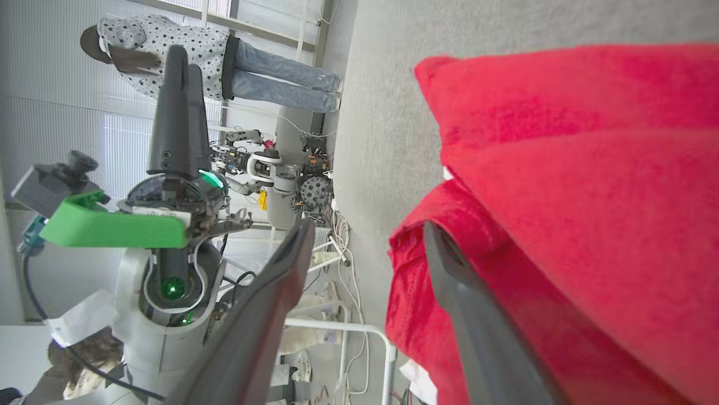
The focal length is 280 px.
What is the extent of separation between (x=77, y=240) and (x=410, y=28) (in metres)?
0.269

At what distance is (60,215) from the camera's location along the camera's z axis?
15.5 cm

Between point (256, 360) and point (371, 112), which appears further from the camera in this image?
point (371, 112)

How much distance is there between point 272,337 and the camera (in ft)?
0.222

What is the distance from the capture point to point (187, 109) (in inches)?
7.04

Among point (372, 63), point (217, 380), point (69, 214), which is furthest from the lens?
point (372, 63)

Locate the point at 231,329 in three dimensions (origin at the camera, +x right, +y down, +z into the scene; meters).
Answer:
(-0.028, 0.029, 0.061)

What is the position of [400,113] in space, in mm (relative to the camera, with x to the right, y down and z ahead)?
(35, -73, 234)

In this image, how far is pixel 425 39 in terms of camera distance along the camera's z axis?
0.197m

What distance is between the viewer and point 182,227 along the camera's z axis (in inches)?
6.80

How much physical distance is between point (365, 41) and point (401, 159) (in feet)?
0.622

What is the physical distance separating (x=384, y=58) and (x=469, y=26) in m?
0.131

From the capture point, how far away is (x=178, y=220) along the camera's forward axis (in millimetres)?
171

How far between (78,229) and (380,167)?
0.229 m

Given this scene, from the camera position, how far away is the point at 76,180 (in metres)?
0.182

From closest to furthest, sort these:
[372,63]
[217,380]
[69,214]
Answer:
[217,380] < [69,214] < [372,63]

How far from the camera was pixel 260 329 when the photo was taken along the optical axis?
64 millimetres

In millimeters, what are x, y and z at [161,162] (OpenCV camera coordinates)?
(-126, -24, 174)

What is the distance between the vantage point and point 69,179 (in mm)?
180

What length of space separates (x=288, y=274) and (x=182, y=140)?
0.150 m

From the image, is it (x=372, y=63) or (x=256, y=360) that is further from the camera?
(x=372, y=63)

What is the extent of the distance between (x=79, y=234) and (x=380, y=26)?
302 mm

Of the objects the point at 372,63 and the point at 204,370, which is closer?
the point at 204,370
